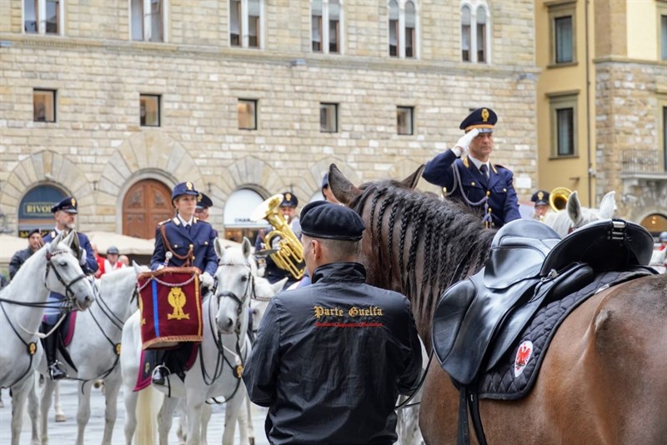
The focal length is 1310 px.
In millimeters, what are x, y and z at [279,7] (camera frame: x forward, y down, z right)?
(38156, -6266, -1569)

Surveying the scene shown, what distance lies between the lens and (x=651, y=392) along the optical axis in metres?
3.90

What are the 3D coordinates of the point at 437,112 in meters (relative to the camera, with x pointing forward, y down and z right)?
(40.81, -3.42, 3.24)

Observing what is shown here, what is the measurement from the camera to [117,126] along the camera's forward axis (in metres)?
35.6

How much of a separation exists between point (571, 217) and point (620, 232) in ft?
14.3

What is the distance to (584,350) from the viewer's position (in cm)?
416

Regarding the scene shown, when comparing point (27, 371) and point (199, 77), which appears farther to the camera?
point (199, 77)

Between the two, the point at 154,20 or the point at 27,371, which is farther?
the point at 154,20

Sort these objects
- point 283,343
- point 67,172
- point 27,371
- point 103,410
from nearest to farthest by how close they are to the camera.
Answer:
point 283,343 → point 27,371 → point 103,410 → point 67,172

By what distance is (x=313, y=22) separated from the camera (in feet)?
128

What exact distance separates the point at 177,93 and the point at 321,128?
4816 mm

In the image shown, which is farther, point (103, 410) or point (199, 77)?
point (199, 77)

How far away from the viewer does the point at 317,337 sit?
180 inches

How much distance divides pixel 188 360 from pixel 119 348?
95.1 inches

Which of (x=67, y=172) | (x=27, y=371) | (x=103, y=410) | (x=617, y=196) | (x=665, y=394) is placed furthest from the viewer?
(x=617, y=196)

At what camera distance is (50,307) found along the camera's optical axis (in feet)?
41.6

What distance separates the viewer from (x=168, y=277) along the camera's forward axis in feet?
36.9

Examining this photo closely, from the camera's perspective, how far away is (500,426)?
460 cm

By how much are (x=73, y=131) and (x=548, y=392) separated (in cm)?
3178

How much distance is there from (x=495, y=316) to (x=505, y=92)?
125 ft

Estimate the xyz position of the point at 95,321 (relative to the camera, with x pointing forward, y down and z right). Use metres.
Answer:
(13.59, 1.03, -2.47)

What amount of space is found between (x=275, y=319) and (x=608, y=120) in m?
41.2

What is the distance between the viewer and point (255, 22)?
3819 cm
